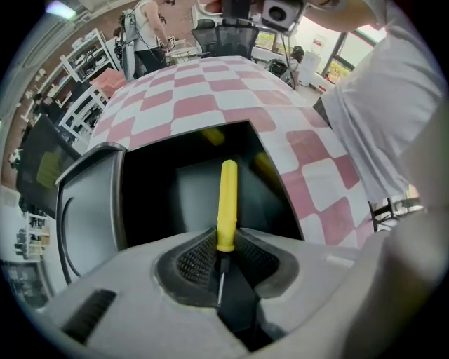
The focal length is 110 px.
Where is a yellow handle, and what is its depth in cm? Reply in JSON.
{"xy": [226, 185], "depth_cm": 11.0}
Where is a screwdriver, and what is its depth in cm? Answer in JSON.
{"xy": [226, 210], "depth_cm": 10.4}
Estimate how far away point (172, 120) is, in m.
0.176
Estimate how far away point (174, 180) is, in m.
0.130
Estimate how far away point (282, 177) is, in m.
0.139
